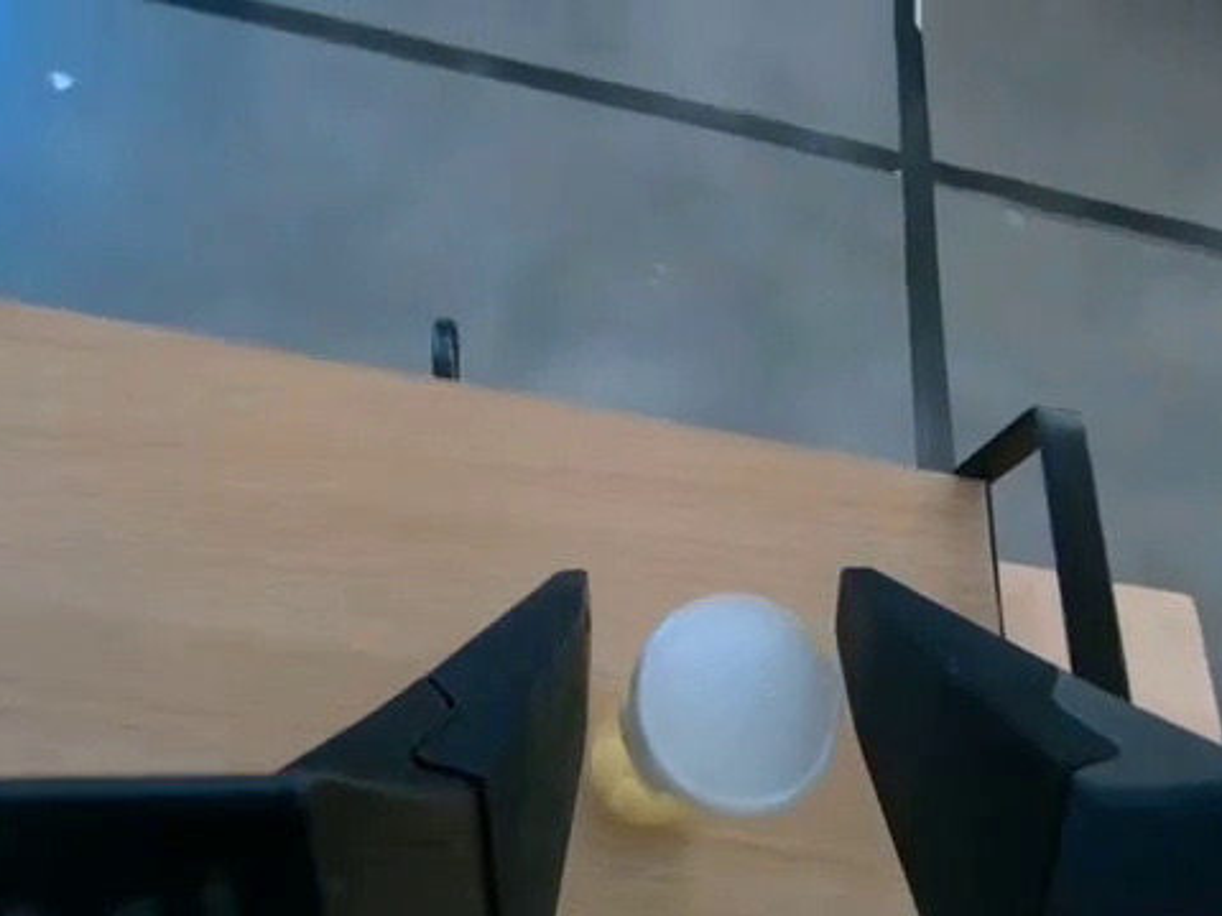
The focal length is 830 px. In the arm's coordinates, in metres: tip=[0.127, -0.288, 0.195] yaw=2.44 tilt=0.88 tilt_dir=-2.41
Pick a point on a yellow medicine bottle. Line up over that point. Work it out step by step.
Yellow medicine bottle: pixel (728, 710)
Spot straight below the gripper: (729, 601)
Gap right in the picture ≈ -0.002 m
Gap up in the picture ≈ -0.015 m
Picture right, in the arm's axes = (cos(yaw), sin(yaw)) = (cos(2.44), sin(2.44)) = (-0.764, 0.645)
Picture up, in the arm's axes = (-sin(yaw), cos(yaw)) = (-0.645, -0.764)
Move = gap right · picture right + gap up · picture up = -0.002 · (-0.764, 0.645) + (-0.015) · (-0.645, -0.764) = (0.011, 0.010) m
Goal = tip + move = (0.127, -0.288) + (0.011, 0.010) = (0.138, -0.278) m
Length of the move = √(0.011² + 0.010²) = 0.015 m
Lined up to begin with (within 0.02 m)? 0.015 < 0.02, so yes
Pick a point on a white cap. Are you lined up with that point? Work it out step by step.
White cap: pixel (799, 702)
Spot straight below the gripper: (729, 601)
Gap right in the picture ≈ 0.007 m
Gap up in the picture ≈ -0.013 m
Picture right, in the arm's axes = (cos(yaw), sin(yaw)) = (cos(2.44), sin(2.44)) = (-0.764, 0.645)
Picture up, in the arm's axes = (-sin(yaw), cos(yaw)) = (-0.645, -0.764)
Move = gap right · picture right + gap up · picture up = 0.007 · (-0.764, 0.645) + (-0.013) · (-0.645, -0.764) = (0.003, 0.014) m
Goal = tip + move = (0.127, -0.288) + (0.003, 0.014) = (0.130, -0.274) m
Length of the move = √(0.003² + 0.014²) = 0.014 m
Lined up (within 0.02 m)? 0.014 < 0.02, so yes
